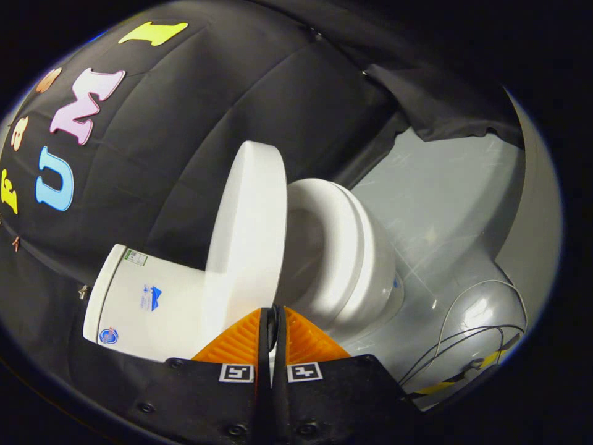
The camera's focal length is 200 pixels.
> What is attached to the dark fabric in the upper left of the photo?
Colourful cut-out letters are attached to the dark fabric.
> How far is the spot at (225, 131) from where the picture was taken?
22.4 in.
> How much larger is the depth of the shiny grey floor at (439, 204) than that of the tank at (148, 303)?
6.3 in.
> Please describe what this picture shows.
The picture is a wide-angle view from a gripper with orange fingers facing a white toilet with its lid partly raised, in front of black fabric decorated with colourful letters, with a grey floor and some cables to the right.
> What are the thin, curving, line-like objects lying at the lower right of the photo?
They appear to be cables.
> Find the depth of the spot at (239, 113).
21.5 in.
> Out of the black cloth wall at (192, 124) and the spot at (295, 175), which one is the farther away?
The spot at (295, 175).
